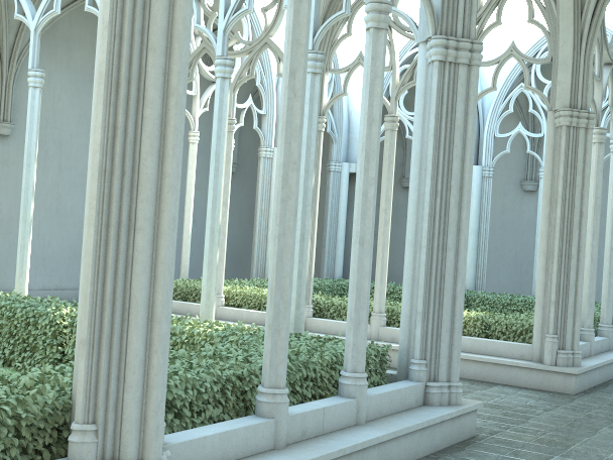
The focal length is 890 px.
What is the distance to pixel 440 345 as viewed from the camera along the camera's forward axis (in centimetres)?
908

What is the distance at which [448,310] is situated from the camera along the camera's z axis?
29.8 ft

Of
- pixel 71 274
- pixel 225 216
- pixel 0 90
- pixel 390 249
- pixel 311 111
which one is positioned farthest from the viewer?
pixel 390 249

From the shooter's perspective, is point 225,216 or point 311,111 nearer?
point 311,111

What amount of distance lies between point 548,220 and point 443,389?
5.04m

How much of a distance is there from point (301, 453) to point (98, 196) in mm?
2650

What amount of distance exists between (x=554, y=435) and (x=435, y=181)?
3.12 meters

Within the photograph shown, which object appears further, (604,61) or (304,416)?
(604,61)

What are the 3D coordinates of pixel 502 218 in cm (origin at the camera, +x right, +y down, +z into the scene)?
(585, -35, 2680)

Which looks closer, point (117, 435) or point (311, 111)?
point (117, 435)

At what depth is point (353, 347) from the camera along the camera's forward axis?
7802 millimetres

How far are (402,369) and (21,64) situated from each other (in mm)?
13972

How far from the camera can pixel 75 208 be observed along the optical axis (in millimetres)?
21861

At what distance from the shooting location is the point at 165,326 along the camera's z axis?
520cm

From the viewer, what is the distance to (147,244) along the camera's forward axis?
5168mm

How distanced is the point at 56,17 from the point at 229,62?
10.9m

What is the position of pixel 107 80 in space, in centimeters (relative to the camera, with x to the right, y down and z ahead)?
(-114, -86, 510)

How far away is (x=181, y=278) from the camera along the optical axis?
18.5 m

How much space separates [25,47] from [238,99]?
786 cm

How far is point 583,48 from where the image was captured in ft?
42.8

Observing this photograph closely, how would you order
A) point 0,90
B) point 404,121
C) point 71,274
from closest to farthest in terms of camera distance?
point 0,90 → point 71,274 → point 404,121

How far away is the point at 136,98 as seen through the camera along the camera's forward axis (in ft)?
17.0

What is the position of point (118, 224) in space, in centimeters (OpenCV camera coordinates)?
(-108, -3, 514)
